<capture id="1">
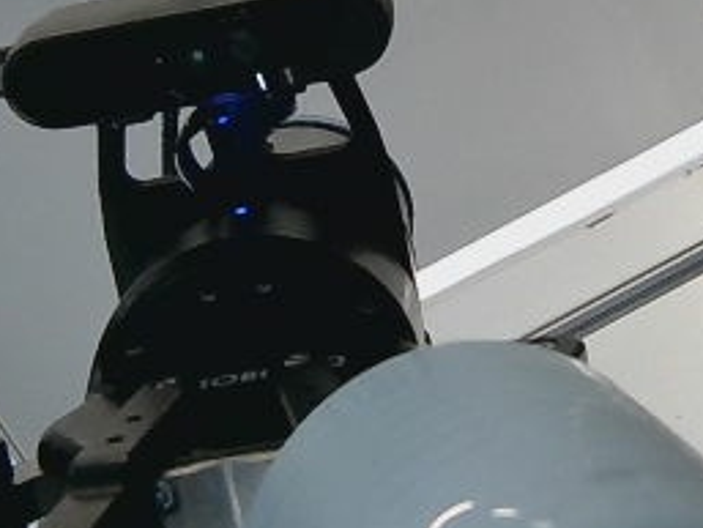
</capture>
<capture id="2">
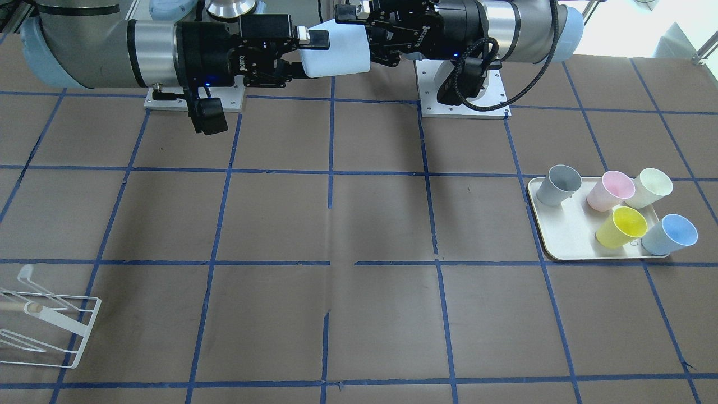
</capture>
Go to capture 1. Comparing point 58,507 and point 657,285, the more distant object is point 657,285.
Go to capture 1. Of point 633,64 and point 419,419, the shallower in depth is point 419,419.
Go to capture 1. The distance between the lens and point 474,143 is 237.9 cm.
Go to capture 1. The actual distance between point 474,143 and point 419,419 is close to 223.1 cm.
